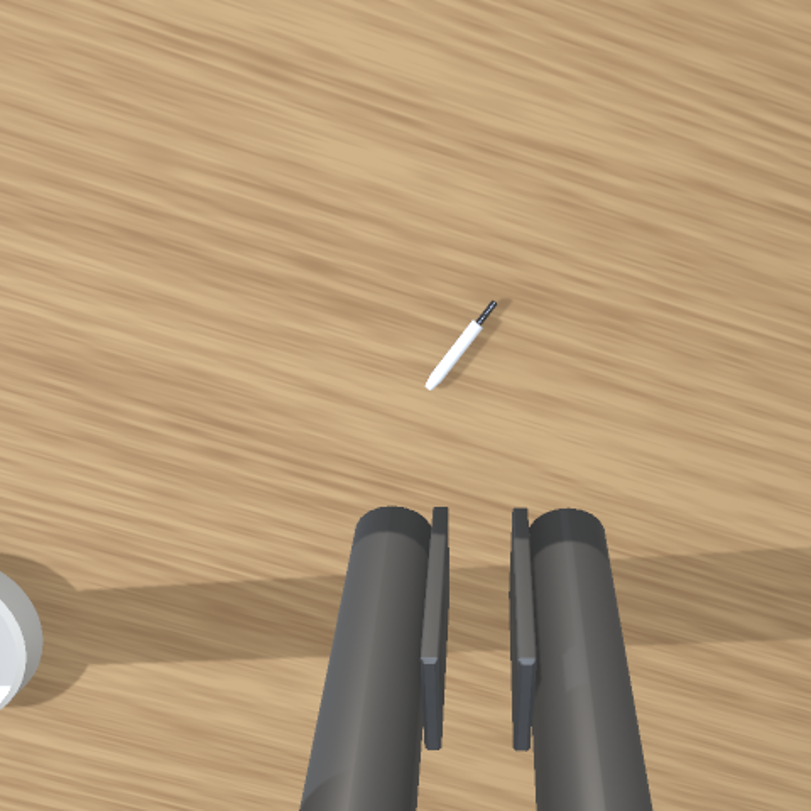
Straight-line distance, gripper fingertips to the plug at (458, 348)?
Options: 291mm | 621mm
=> 291mm
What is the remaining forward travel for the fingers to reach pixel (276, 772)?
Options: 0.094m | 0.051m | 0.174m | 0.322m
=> 0.174m
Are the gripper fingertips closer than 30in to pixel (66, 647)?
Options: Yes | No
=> Yes
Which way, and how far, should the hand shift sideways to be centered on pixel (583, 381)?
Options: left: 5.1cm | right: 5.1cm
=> right: 5.1cm
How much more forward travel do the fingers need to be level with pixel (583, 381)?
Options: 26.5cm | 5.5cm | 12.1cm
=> 26.5cm
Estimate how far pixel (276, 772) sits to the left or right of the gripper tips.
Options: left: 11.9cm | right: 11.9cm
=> left: 11.9cm
